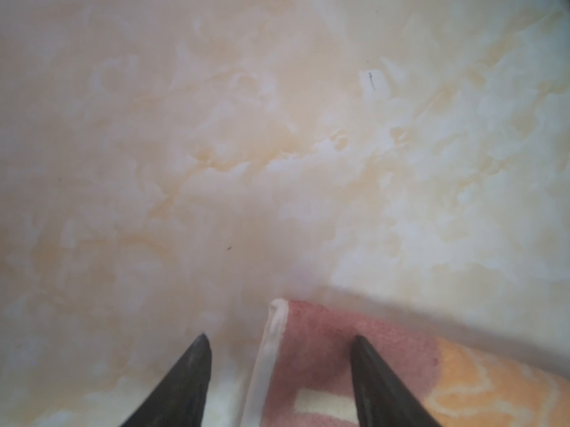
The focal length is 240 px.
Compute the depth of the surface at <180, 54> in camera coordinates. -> 0.111 m
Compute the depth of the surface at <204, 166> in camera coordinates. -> 0.110 m
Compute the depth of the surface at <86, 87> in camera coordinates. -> 0.108 m
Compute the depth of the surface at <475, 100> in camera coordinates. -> 0.117 m
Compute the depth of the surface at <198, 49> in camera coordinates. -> 0.112 m
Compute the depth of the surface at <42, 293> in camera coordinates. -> 0.104 m
